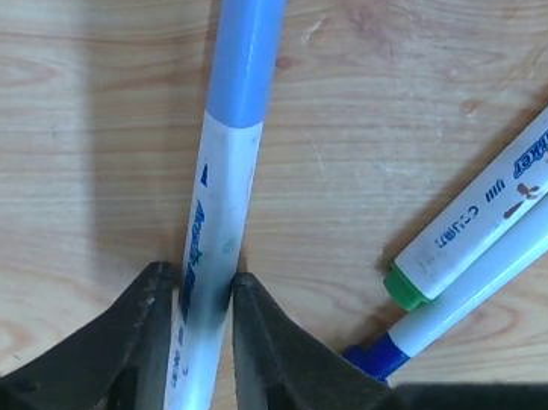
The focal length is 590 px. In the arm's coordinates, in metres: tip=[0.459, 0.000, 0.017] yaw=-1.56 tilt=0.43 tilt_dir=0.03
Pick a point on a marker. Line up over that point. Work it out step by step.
Marker: pixel (221, 200)
Going straight down, the gripper lands at: (198, 278)
Offset right in the picture ≈ 0.004 m
Offset up in the picture ≈ 0.026 m
Picture right, in the arm's axes = (cos(yaw), sin(yaw)) = (cos(-1.56), sin(-1.56)) = (0.011, -1.000)
Picture up, in the arm's axes = (-sin(yaw), cos(yaw)) = (1.000, 0.011)
Move = offset right × picture right + offset up × picture up = 0.004 × (0.011, -1.000) + 0.026 × (1.000, 0.011) = (0.026, -0.004) m
New position = tip + move = (0.459, 0.000) + (0.026, -0.004) = (0.485, -0.004) m
Length of the move = √(0.026² + (-0.004)²) = 0.026 m
Already lined up (within 0.02 m)? 0.026 ≥ 0.02, so no
